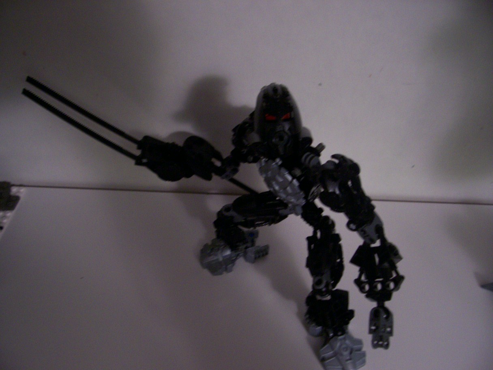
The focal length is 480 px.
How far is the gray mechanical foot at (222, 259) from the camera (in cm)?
40.6
